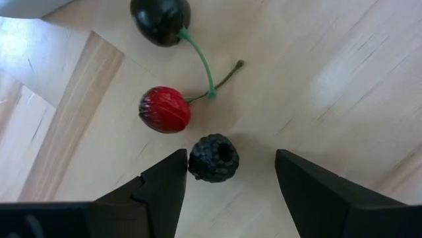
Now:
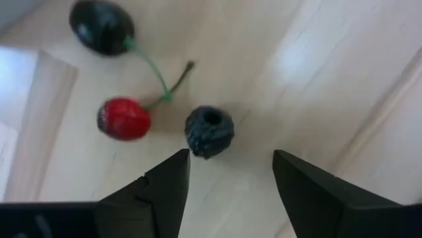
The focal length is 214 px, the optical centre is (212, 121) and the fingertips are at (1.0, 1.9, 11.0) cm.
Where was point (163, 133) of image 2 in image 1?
[200, 132]
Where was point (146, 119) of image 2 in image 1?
[187, 112]
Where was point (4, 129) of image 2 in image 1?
[44, 103]
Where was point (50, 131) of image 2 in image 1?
[86, 112]
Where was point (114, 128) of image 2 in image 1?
[155, 117]
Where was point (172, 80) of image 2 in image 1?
[219, 76]
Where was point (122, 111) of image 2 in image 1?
[166, 100]
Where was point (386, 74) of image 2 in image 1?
out of view
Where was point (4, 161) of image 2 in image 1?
[37, 139]
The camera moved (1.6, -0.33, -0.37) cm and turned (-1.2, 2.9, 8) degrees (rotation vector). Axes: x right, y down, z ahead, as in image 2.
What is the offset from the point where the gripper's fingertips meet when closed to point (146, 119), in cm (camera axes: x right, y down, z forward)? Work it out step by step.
In image 1: (187, 112)
Lens distortion: small
Corrected for the turn = (187, 112) rotated by (1.2, -2.9, -8) degrees = (175, 112)
Shift in x = 175 − 146 = 29 px
Pixels from centre = 175 − 212 = -37 px
Depth = (focal length × move right − pixels from centre × move ahead) / shift = (214 × 1.6 − (-37) × (-0.37)) / 29 = (342.4 − 13.69) / 29 = 328.71 / 29 = 11.3 cm
Right of the camera = (x − centre x) × depth / focal length = (146 − 212) × 11.3 / 214 = -3.5 cm
Down from the camera = (y − centre y) × depth / focal length = (119 − 121) × 11.3 / 214 = -0.1 cm
Offset = (right, down, depth) − fingertips = (-3.5, -0.1, 11.3) − (1.0, 1.9, 11.0) = (-4.5, -2.0, 0.3) cm
Would closing now pinch that exact spot? maybe
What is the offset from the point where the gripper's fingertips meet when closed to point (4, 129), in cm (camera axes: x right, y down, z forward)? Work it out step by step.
In image 1: (44, 103)
Lens distortion: small
Corrected for the turn = (44, 103) rotated by (1.2, -2.9, -8) degrees = (24, 123)
Shift in x = 24 − 4 = 20 px
Pixels from centre = 24 − 212 = -188 px
Depth = (focal length × move right − pixels from centre × move ahead) / shift = (214 × 1.6 − (-188) × (-0.37)) / 20 = (342.4 − 69.56) / 20 = 272.84 / 20 = 13.6 cm
Right of the camera ≈ -13.4 cm
Down from the camera ≈ 0.5 cm
Offset = (right, down, depth) − fingertips = (-13.4, 0.5, 13.6) − (1.0, 1.9, 11.0) = (-14.4, -1.4, 2.6) cm
Would closing now pinch that exact spot? no
